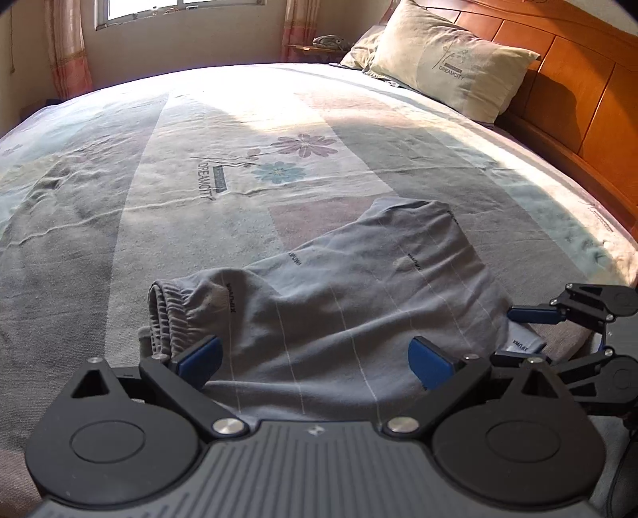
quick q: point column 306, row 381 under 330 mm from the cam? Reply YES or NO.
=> YES.
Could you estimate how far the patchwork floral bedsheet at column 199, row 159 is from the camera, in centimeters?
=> Roughly 39.8 cm.
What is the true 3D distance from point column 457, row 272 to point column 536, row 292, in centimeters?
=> About 11.6 cm apart.
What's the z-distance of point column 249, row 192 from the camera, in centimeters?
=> 34.5 cm, roughly.
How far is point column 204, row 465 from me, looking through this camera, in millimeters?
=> 47 mm from the camera.
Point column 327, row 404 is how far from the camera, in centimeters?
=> Around 16.3 cm.
